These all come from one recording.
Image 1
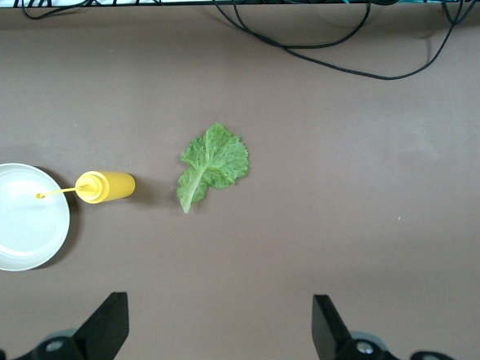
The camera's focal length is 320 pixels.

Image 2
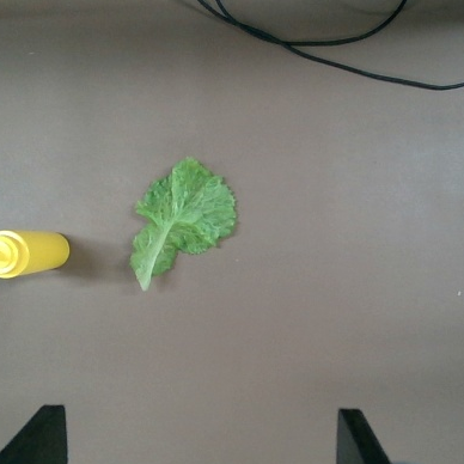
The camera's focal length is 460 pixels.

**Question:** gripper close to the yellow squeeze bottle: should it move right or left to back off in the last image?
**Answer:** Right

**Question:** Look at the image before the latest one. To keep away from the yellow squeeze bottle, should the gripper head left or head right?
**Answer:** Right

